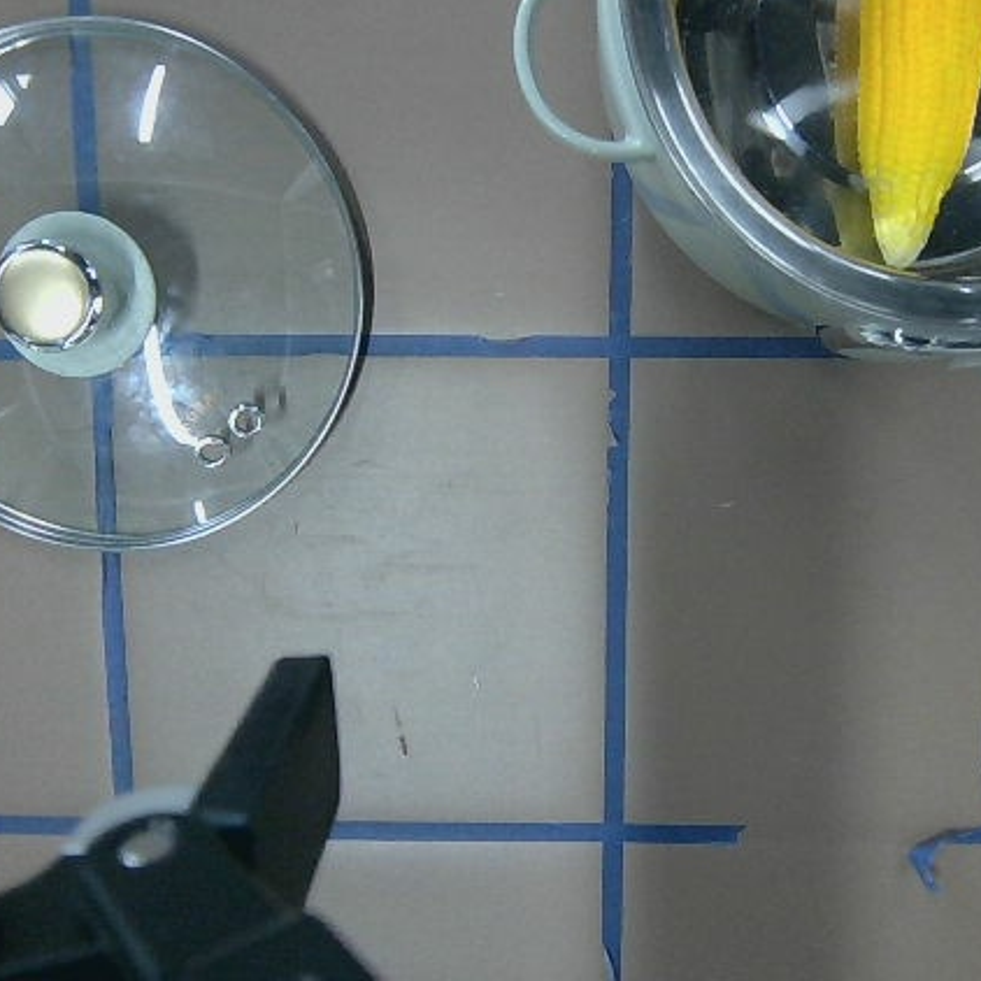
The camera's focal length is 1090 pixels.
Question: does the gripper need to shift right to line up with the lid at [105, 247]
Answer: nope

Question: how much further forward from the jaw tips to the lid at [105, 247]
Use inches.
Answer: 11.6

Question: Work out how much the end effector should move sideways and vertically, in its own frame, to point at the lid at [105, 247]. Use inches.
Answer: 8.3 to the left / 1.9 up

